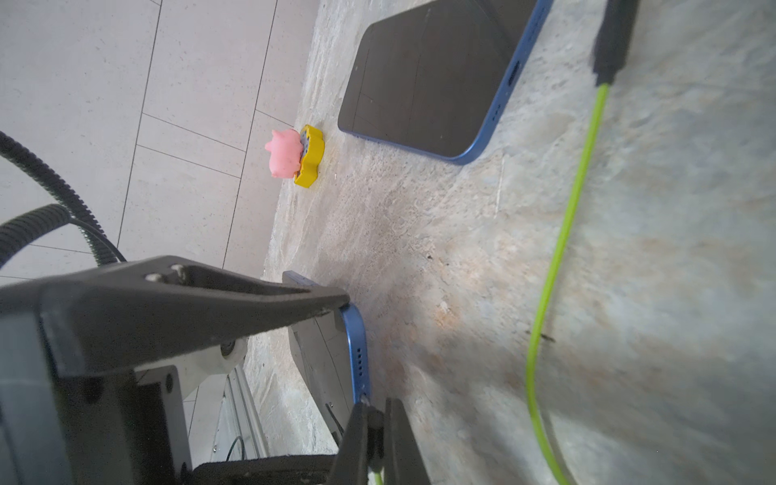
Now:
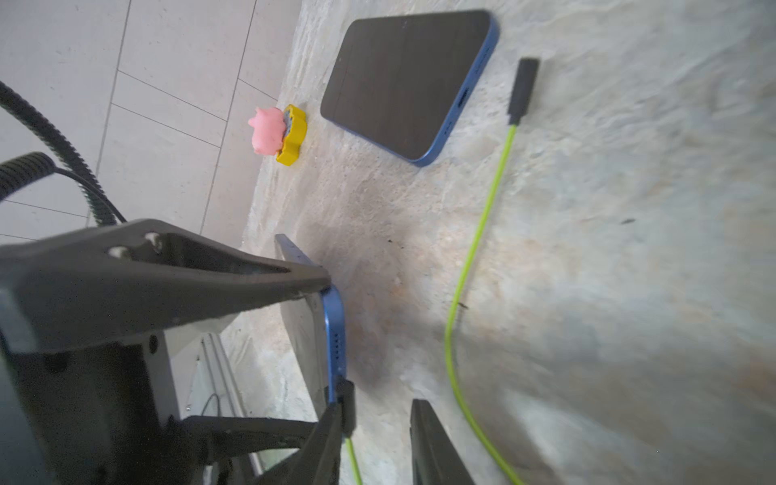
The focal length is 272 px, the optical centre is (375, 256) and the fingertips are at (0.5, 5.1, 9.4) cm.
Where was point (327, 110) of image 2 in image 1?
[345, 124]
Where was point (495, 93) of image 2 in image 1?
[559, 59]
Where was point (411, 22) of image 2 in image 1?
[435, 9]
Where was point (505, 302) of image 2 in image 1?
[617, 331]
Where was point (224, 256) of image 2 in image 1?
[245, 283]
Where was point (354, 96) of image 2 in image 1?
[375, 100]
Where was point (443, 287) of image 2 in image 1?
[511, 313]
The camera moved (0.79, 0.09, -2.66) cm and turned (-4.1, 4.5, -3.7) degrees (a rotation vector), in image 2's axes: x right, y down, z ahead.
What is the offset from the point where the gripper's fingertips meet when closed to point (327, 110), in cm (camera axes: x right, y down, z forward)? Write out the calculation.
In image 1: (345, 124)
Lens distortion: small, but non-square pixels can throw off triangulation
Estimated depth ≈ 22.8 cm
Right of the camera ≈ -4.0 cm
Down from the camera ≈ -11.4 cm
Offset = (right, down, depth) - fingertips = (-4.0, -11.4, 22.8) - (0.5, 5.1, 9.4) = (-4.5, -16.5, 13.4) cm
Between the fingers? no
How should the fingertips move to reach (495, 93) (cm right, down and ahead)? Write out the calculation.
In image 1: (559, 59)
Lens distortion: small
Without the rotation = (559, 59) rotated by (4.1, -4.5, 3.7) degrees = (551, 51)
Parallax in x = 551 - 495 = 56 px
Pixels from centre = 551 - 375 = 176 px
Depth = (focal length * move right - pixels from centre * move ahead) / parallax = (272 * 0.79 - 176 * (-2.66)) / 56 = (214.88 - (-468.16)) / 56 = 683.04 / 56 = 12.2 cm
Right of the camera ≈ 5.4 cm
Down from the camera ≈ -6.9 cm
Offset = (right, down, depth) - fingertips = (5.4, -6.9, 12.2) - (0.5, 5.1, 9.4) = (4.9, -12.0, 2.8) cm
Between the fingers? no
